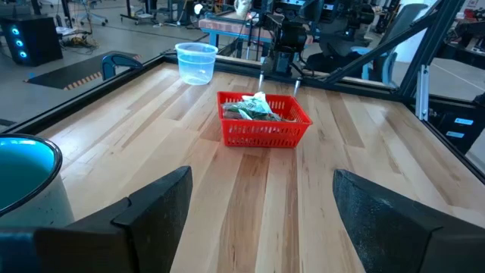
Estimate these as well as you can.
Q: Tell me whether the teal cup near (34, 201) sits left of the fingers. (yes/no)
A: yes
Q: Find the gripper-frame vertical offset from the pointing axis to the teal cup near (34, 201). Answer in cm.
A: down 4.5
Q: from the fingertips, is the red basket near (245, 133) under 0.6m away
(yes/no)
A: yes
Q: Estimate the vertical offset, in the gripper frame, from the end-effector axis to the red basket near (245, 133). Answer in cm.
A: down 7.1
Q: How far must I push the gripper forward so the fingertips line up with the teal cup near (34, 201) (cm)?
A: 4.9
